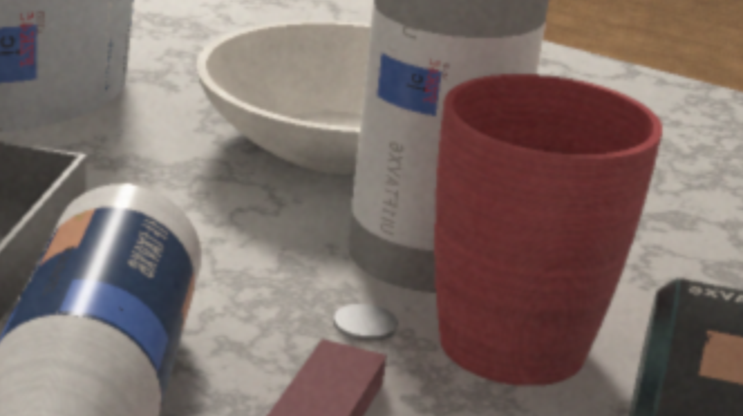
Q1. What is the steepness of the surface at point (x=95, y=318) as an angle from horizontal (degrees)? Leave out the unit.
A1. 14

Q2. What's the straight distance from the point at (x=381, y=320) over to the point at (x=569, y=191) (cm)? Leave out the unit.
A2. 8.4

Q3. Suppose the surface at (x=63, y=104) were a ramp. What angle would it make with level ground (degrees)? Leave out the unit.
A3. 86

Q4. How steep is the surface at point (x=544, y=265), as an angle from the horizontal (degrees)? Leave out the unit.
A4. 85

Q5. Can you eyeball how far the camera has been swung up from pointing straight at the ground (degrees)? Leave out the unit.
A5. 64

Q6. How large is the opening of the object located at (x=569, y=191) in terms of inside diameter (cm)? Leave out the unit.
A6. 5.5

